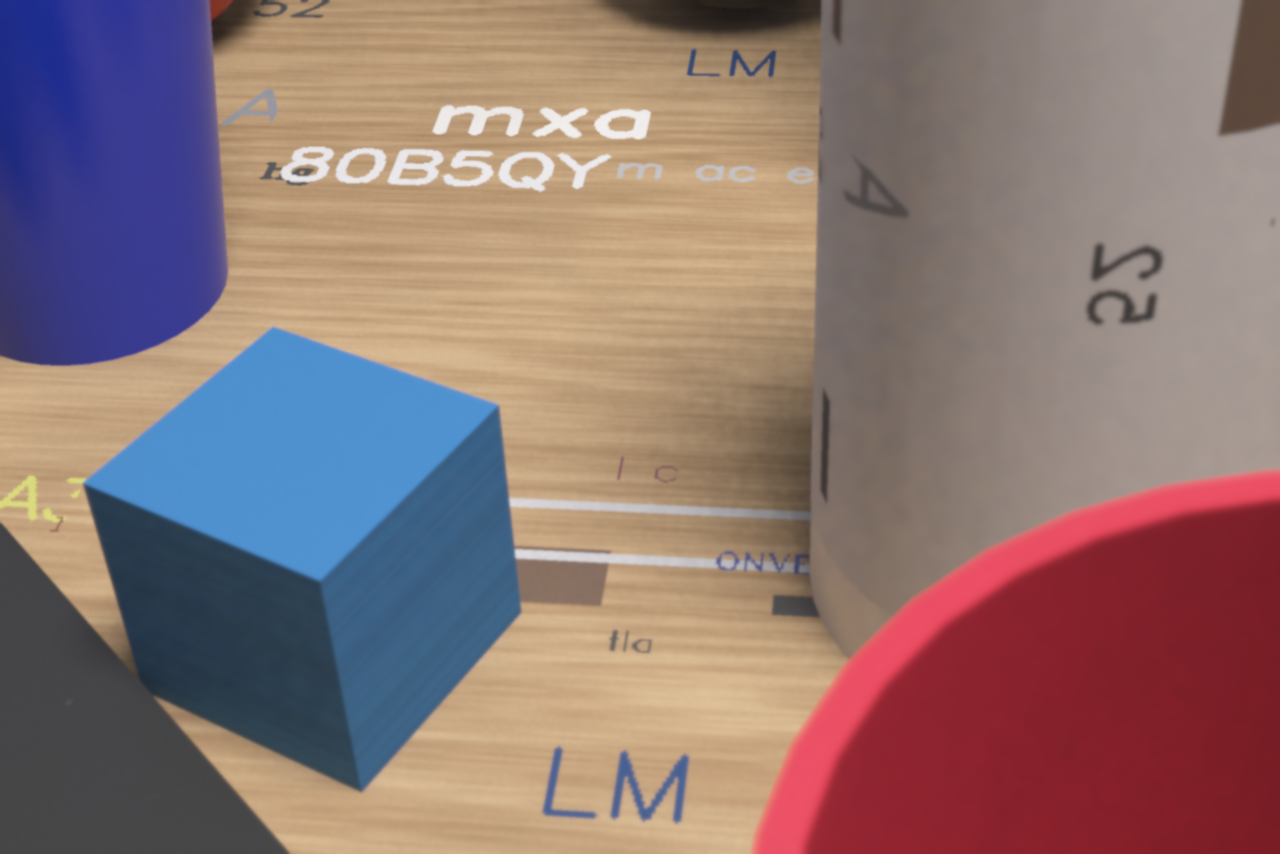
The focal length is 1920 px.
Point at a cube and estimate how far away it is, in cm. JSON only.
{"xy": [311, 551], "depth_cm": 23.8}
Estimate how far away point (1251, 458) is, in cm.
23.6
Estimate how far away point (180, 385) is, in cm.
33.1
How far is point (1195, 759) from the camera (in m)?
0.157
